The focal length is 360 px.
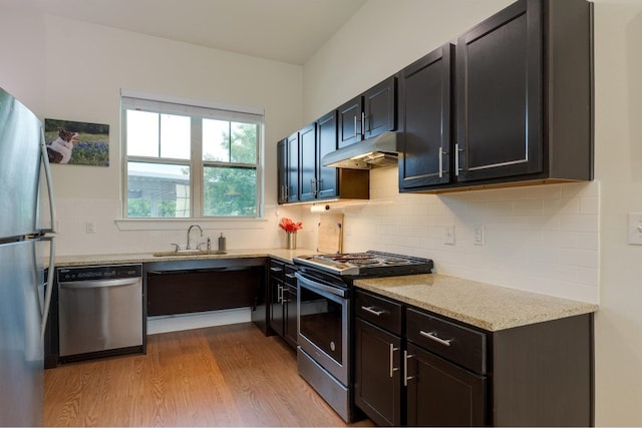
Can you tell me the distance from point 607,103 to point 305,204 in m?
3.16

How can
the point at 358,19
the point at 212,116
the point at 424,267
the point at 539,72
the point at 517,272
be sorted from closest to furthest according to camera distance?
the point at 539,72
the point at 517,272
the point at 424,267
the point at 358,19
the point at 212,116

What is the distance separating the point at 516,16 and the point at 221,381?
288 cm

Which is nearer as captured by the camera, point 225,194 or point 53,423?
point 53,423

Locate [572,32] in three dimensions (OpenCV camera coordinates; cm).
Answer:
(106, -77, 150)

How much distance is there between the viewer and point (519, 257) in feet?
6.10

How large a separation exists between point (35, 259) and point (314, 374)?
178 centimetres

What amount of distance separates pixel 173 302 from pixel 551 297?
3.27m

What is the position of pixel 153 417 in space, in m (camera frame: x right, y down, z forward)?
(-1.03, 1.25, 2.19)

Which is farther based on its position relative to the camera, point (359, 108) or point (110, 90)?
point (110, 90)

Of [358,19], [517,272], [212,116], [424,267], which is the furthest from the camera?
[212,116]

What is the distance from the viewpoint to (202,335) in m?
3.71

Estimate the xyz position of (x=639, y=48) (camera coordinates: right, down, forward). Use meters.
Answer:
(1.28, -0.67, 1.43)

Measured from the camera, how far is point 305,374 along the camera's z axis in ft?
8.61

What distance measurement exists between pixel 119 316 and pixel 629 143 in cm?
364

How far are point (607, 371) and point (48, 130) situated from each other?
444cm

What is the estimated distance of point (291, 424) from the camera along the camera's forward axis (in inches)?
83.4

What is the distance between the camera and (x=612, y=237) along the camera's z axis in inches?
59.4

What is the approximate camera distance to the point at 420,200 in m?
2.53

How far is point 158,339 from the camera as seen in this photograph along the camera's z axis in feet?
11.8

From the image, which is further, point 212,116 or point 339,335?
point 212,116

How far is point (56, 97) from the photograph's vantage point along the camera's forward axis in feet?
11.1

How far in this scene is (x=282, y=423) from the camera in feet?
6.97
